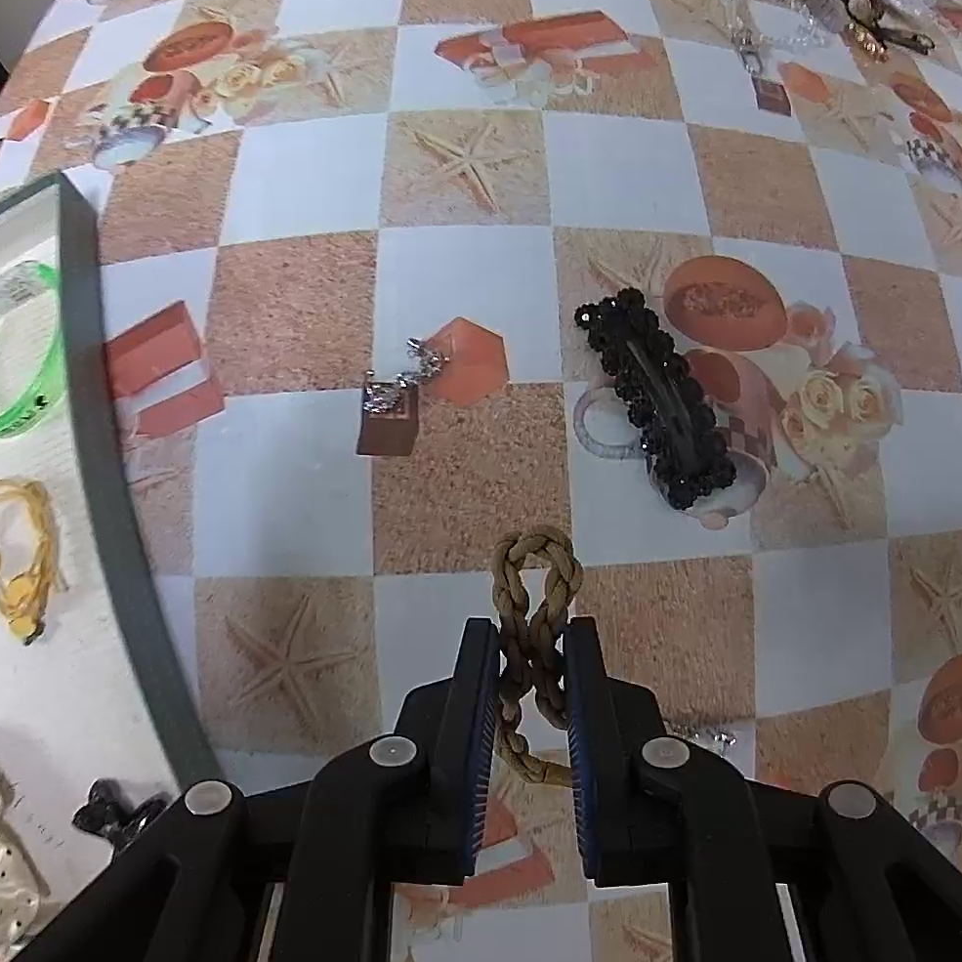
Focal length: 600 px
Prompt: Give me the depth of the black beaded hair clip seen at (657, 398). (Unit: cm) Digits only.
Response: 20.7

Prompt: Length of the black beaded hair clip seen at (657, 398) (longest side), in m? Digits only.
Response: 0.080

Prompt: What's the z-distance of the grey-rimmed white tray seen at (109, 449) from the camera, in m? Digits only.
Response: 0.182

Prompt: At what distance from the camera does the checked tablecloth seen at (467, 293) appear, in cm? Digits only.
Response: 21.5

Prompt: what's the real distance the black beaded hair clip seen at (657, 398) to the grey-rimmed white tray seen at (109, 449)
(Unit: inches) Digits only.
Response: 7.9

